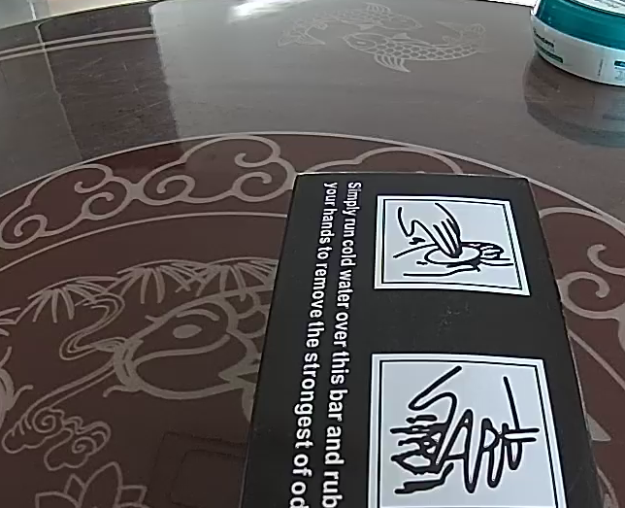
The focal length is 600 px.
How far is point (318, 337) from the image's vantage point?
0.108m

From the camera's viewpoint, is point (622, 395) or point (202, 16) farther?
point (202, 16)

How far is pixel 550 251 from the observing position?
0.561ft

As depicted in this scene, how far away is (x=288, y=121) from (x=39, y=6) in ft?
10.217

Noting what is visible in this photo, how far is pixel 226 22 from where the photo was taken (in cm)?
34.6

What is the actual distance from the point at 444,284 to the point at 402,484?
44 mm

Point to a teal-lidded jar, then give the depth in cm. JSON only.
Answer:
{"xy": [607, 32], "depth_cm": 23.8}

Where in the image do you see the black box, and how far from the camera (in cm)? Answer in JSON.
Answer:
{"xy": [417, 387], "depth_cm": 9.7}

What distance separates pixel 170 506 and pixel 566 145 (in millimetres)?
187

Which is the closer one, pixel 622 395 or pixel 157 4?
pixel 622 395

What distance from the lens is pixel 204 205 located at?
203mm

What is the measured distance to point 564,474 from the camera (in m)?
0.083

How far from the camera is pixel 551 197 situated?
19.0 centimetres

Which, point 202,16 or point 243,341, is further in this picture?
point 202,16

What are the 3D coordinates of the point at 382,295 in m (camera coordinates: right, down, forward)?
(0.013, 0.008, 0.114)

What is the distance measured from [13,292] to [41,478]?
0.246ft

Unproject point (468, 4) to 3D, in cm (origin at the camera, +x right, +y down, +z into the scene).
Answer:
(9.0, -16.0, 34.3)

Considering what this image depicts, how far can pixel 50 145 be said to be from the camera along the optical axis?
0.844 feet

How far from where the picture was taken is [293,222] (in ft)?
0.443
